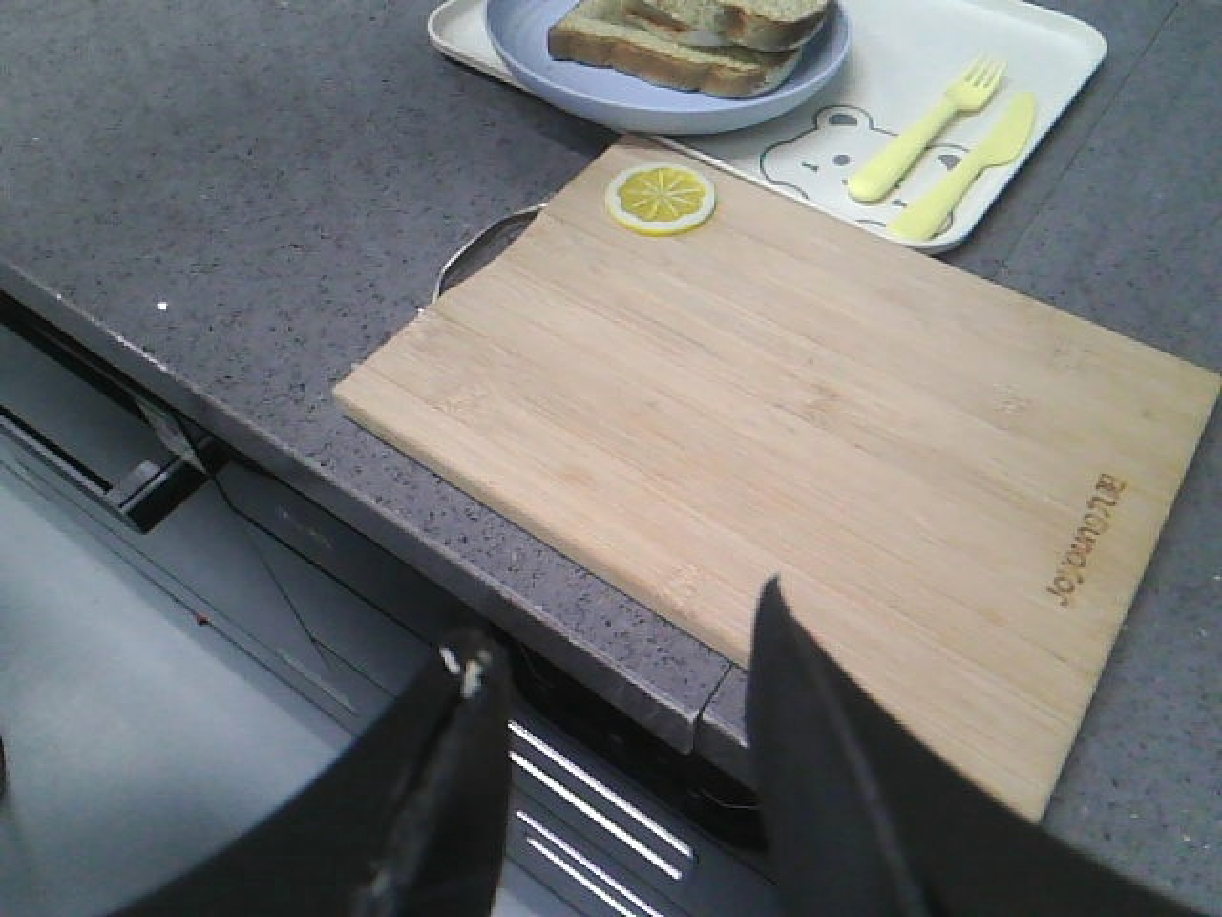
Give me the width of the cutting board, please. I need it in meters. Just the number.
0.326
I want to know how far the white tray at (909, 46) is from the cutting board at (753, 396). I need it in meters. Just the number.
0.333
